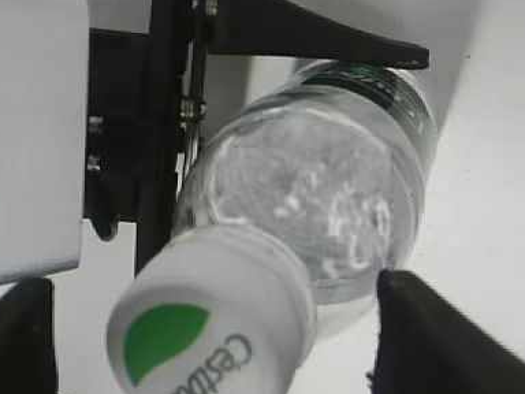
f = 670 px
1. What left-right shift would put the TCP in line with the white cap @ column 211, row 333?
left by 0.001 metres
2. Distance, please: fingertips to the bottle @ column 298, row 203.
~0.037 metres
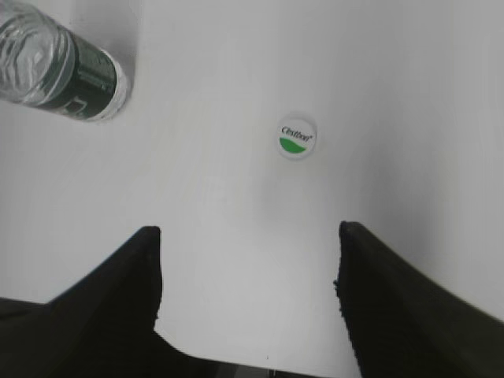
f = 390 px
3. What left-right shift would put the TCP in line with the bottle @ column 55, row 72?
left by 0.108 metres
